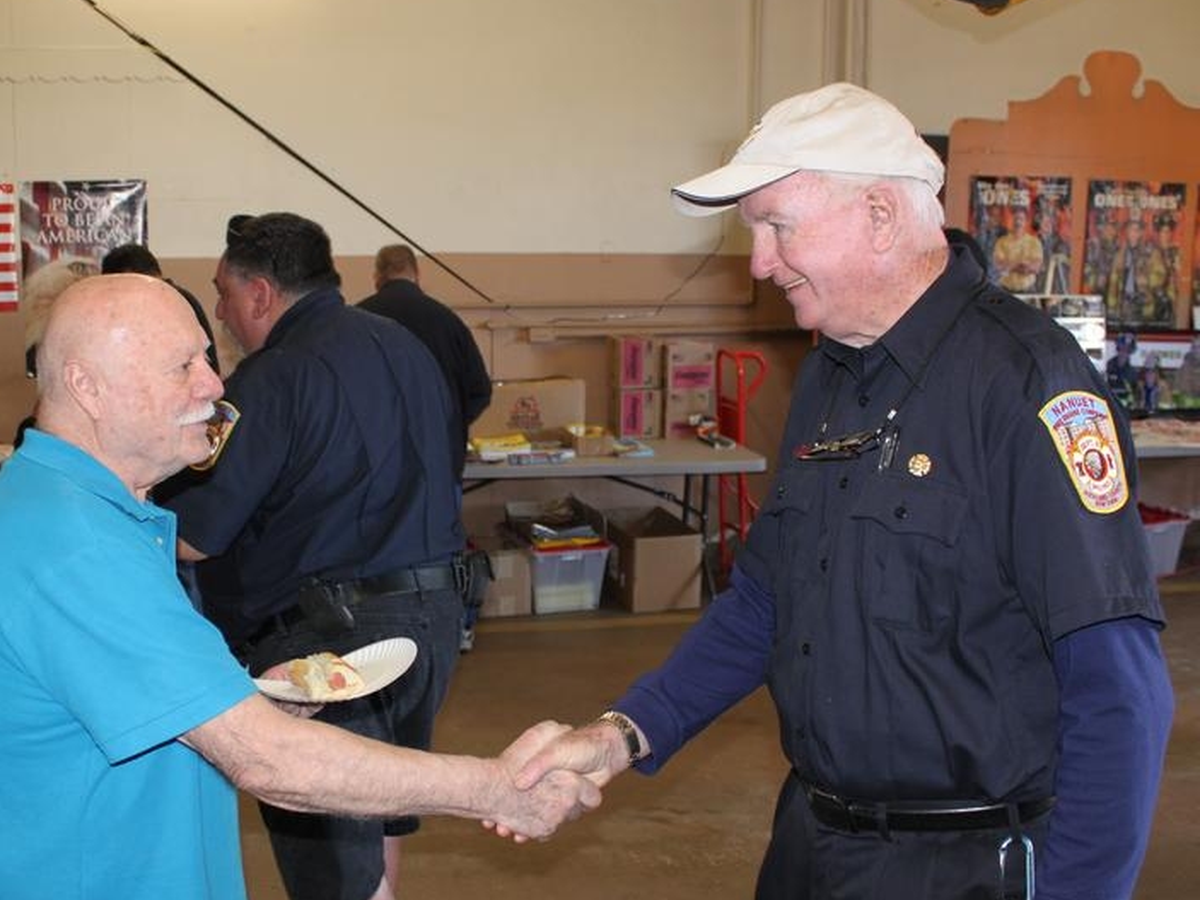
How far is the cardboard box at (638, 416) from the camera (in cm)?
731.6
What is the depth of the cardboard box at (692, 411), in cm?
732.8
